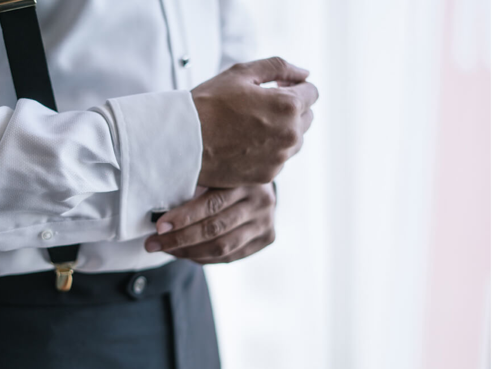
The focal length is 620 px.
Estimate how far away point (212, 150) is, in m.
0.487
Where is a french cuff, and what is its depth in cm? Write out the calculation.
Pixel: (155, 155)
Edges: (143, 235), (164, 92)
Size in pixels = √((164 - 143)² + (235 - 92)²) = 145 px
Physical size ≈ 11.0 cm
Depth = focal length × physical size / size in pixels = 620 × 11.0 / 145 = 47.0 cm
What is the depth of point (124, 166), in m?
0.464
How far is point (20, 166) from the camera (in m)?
0.436
